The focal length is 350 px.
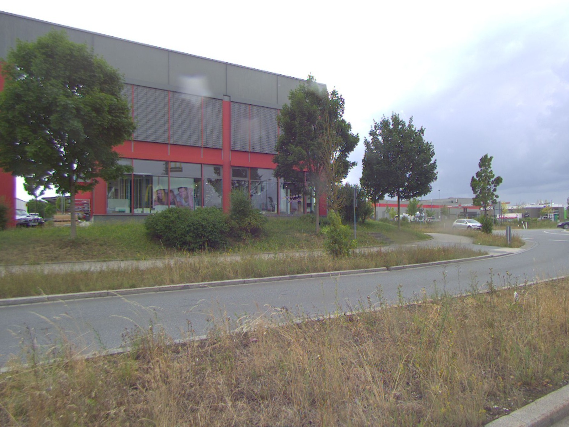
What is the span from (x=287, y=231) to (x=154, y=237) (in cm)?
738

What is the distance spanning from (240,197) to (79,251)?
762cm

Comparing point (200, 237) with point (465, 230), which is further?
point (465, 230)

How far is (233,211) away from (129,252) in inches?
218

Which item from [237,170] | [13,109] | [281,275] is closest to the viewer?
[281,275]

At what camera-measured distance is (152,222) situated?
15125mm

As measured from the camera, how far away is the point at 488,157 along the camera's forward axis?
87.3ft

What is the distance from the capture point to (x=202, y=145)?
80.1 ft

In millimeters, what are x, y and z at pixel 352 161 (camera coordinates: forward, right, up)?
(21018, 4087, 3015)

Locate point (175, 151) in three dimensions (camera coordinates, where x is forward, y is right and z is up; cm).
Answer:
(2346, -729, 401)

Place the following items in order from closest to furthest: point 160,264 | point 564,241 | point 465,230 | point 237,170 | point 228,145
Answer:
point 160,264, point 564,241, point 228,145, point 465,230, point 237,170

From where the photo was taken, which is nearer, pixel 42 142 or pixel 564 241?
pixel 42 142

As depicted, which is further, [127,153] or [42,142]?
[127,153]

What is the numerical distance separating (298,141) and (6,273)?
47.7 feet

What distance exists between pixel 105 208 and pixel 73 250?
28.3 ft

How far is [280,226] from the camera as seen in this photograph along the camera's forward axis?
20.8 metres

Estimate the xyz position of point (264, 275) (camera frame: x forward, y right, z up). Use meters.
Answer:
(9.58, -0.56, -1.63)

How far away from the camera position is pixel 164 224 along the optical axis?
49.3ft

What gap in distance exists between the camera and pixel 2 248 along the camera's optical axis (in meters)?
12.7

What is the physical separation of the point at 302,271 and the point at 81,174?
1056cm

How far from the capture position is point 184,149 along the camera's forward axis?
78.0 feet

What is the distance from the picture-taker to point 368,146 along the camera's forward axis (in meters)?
25.4

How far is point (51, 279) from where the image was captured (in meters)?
7.62
